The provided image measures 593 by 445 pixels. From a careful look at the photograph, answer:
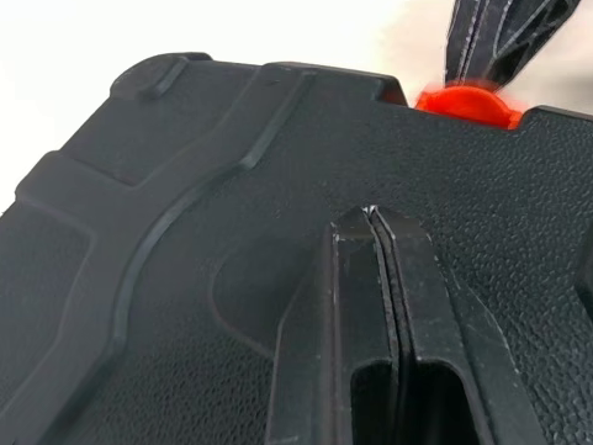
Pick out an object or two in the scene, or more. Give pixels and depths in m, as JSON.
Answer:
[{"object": "textured lid", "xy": [183, 273], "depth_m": 0.120}, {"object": "latch", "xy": [467, 104], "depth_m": 0.126}]

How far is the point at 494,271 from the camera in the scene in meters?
0.10

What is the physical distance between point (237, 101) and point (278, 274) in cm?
6.4

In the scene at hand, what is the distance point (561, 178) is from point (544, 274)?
2.5cm

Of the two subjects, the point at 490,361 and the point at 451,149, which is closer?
the point at 490,361

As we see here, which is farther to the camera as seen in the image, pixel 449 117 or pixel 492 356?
pixel 449 117

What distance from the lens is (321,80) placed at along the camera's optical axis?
142 mm

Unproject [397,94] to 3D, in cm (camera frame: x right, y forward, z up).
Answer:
(2.9, 13.8, 3.7)

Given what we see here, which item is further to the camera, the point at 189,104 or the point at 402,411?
the point at 189,104

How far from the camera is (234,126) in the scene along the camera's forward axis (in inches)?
5.61

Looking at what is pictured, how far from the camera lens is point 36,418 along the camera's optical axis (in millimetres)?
114

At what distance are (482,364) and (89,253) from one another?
107 millimetres

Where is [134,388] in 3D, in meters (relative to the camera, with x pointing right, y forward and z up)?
(-0.034, 0.108, -0.036)

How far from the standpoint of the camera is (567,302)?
0.09 metres

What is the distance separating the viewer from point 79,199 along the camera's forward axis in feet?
0.48

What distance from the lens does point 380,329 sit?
6.3cm

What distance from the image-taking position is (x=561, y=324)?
0.280 ft

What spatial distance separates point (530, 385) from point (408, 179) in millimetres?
53
